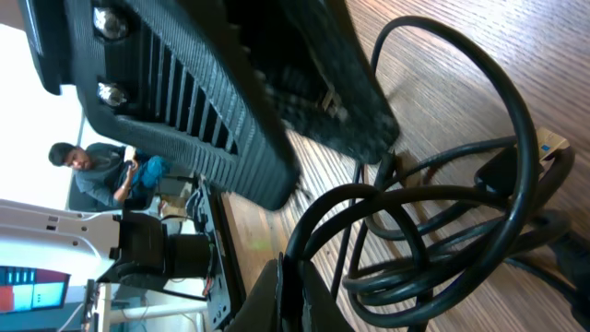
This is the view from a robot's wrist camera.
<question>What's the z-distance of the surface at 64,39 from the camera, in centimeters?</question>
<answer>Approx. 9.7 centimeters.</answer>
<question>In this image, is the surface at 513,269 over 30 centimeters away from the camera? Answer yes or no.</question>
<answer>No.</answer>
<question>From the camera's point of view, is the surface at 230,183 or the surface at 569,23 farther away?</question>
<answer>The surface at 569,23.</answer>
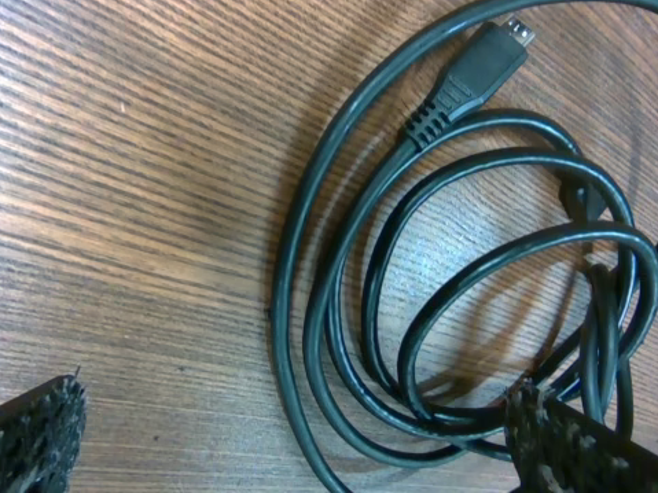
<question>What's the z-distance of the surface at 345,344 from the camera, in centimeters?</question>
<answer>Approx. 15.1 centimeters.</answer>
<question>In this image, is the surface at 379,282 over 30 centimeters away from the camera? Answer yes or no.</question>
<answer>No.</answer>
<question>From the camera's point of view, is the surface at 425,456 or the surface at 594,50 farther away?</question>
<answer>The surface at 425,456.</answer>
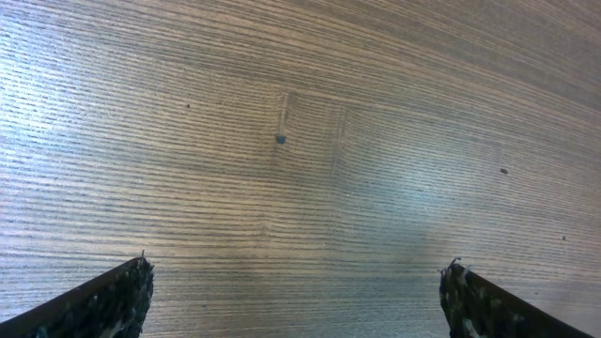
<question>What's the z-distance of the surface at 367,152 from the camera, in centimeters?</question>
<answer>Approx. 18.9 centimeters.</answer>
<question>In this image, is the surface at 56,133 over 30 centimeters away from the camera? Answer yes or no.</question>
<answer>No.</answer>
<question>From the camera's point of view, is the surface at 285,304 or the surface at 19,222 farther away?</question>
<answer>The surface at 285,304.</answer>
